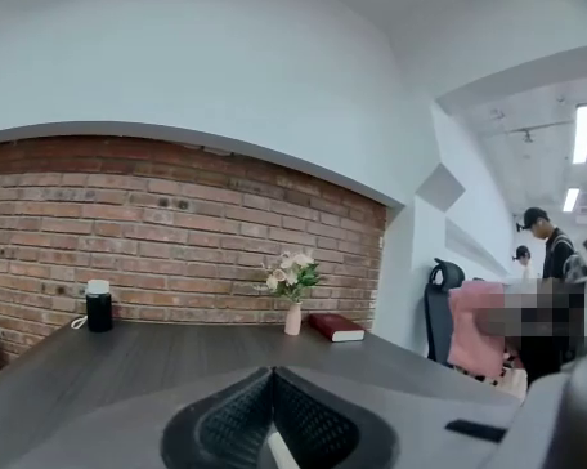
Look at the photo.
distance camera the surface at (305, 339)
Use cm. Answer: 64.2 centimeters
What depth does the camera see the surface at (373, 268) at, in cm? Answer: 107.9 centimeters
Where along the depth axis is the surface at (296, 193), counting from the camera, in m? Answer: 0.875 meters
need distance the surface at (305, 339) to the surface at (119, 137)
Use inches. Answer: 41.4 inches
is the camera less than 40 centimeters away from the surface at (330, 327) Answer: no
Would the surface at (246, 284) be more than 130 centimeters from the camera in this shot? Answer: no
